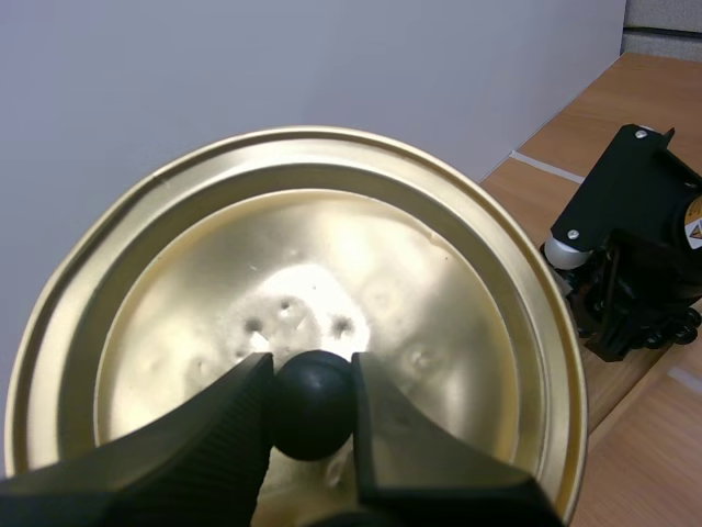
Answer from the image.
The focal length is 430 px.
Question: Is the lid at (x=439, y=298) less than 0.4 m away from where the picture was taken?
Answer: Yes.

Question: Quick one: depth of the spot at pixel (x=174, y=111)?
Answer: Approx. 32.0 cm.

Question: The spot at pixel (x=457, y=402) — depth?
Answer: Approx. 13.7 cm.

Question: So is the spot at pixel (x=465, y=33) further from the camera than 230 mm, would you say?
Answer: Yes.

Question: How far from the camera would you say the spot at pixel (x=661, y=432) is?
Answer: Approx. 35.6 cm.

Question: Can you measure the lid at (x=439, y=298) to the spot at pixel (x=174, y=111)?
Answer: Approx. 27.1 cm.

